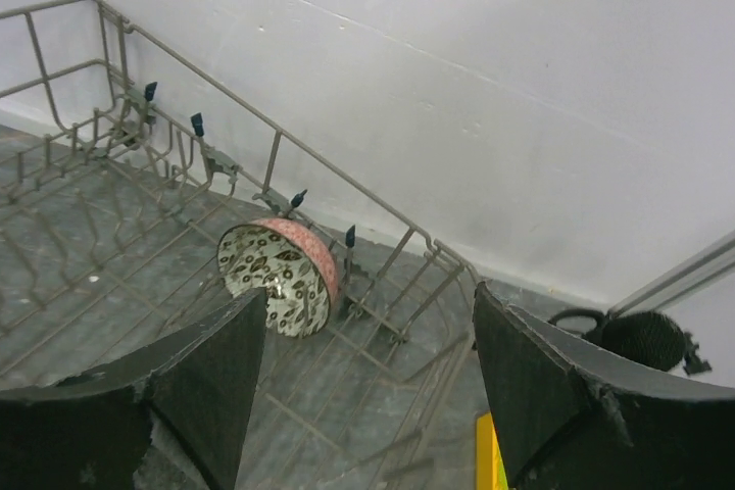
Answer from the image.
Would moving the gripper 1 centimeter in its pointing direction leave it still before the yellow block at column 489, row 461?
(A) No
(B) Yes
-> B
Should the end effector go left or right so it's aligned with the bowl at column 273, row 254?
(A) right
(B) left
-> B
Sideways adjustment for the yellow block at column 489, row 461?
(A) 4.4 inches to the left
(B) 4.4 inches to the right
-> B
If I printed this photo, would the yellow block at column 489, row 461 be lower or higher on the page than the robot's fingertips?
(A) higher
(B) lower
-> B
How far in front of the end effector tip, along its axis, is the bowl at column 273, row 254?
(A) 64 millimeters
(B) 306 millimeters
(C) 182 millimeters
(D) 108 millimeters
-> C
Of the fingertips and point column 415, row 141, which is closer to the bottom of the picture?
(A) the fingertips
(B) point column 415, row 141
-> A
